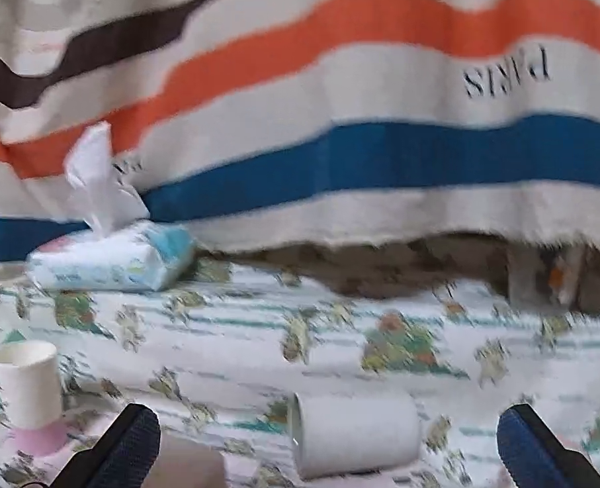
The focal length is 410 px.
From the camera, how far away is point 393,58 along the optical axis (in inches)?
13.52

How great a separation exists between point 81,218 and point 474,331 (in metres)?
0.54

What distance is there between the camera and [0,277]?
0.47m

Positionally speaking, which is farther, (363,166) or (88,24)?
(88,24)

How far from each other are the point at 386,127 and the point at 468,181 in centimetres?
11.3

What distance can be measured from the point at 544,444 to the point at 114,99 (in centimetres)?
57.2

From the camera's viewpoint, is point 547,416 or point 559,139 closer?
point 559,139

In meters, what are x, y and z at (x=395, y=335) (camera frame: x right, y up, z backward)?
(0.092, -0.088, -0.379)

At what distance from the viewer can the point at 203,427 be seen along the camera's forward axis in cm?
41.6

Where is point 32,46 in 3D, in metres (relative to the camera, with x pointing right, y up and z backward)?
(-0.448, 0.342, -0.512)

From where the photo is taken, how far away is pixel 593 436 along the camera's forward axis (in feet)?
1.13

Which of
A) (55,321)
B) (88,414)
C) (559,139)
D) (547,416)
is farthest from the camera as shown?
(55,321)

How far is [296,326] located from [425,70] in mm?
282

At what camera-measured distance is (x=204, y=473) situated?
187 millimetres

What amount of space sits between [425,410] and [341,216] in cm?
21.5

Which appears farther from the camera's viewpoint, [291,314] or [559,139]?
[291,314]

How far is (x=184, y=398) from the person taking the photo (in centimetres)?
42.3

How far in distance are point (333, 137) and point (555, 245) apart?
238mm

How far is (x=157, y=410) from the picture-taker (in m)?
0.44

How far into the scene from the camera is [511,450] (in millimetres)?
88

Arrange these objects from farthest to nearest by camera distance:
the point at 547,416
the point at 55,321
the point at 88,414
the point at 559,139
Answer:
the point at 55,321 > the point at 88,414 > the point at 547,416 > the point at 559,139

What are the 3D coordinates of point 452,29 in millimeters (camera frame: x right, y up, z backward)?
(155, 232, -366)

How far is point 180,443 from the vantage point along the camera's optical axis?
0.701 feet
